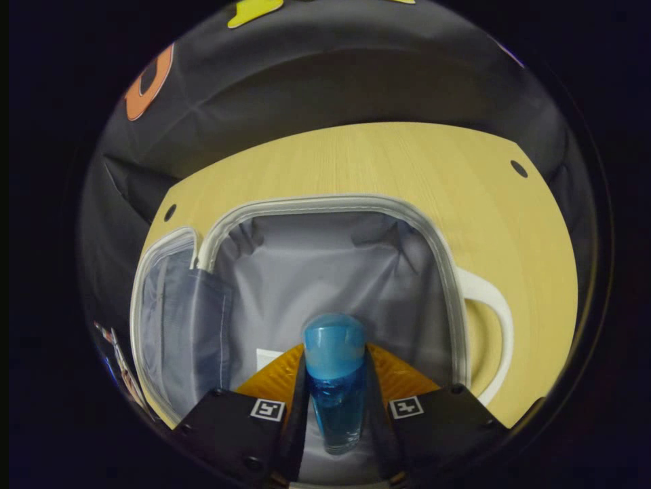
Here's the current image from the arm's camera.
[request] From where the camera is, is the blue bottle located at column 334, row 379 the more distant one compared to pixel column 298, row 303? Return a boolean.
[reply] False
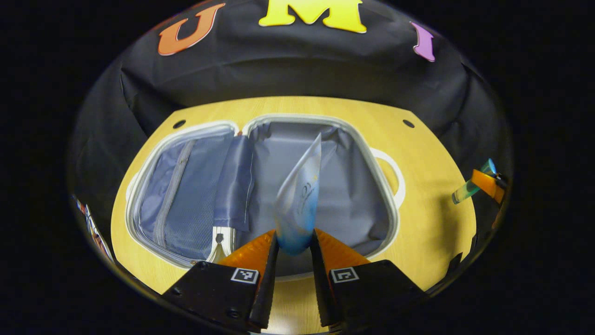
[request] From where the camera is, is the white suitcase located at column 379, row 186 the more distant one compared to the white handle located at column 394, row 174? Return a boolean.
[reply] False
